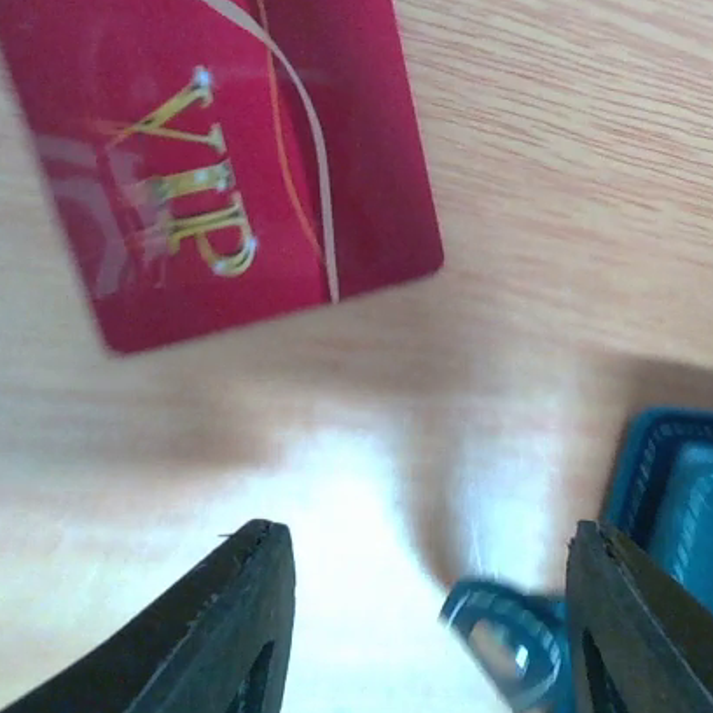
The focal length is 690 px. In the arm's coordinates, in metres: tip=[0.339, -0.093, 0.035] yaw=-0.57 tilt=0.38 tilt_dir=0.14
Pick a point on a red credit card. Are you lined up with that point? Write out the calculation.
Red credit card: pixel (205, 60)
Going straight down, the gripper lands at: (391, 485)
Offset right in the image: about -0.027 m
Offset up in the image: about 0.068 m
Image right, in the arm's axes = (cos(yaw), sin(yaw)) = (cos(-0.57), sin(-0.57)) = (0.842, -0.540)
Image up, in the arm's axes = (-sin(yaw), cos(yaw)) = (0.540, 0.842)
Move = offset right * image right + offset up * image up = -0.027 * (0.842, -0.540) + 0.068 * (0.540, 0.842) = (0.014, 0.072) m
Target = tip + move = (0.339, -0.093) + (0.014, 0.072) = (0.353, -0.021) m
Distance to move = sqrt(0.014^2 + 0.072^2) = 0.073 m
Lined up (within 0.02 m)? 0.073 >= 0.02, so no
